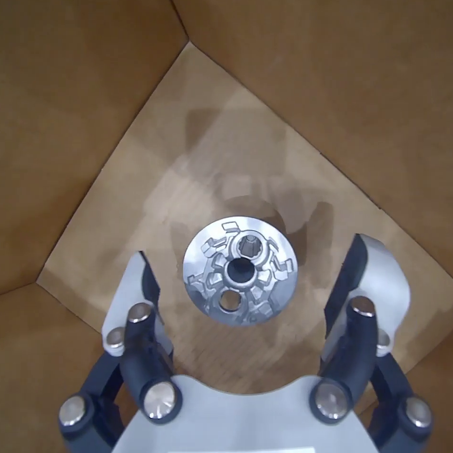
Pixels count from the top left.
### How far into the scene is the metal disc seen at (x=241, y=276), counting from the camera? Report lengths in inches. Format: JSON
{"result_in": 4.7}

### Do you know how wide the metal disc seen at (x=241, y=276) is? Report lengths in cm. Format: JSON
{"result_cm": 6.0}

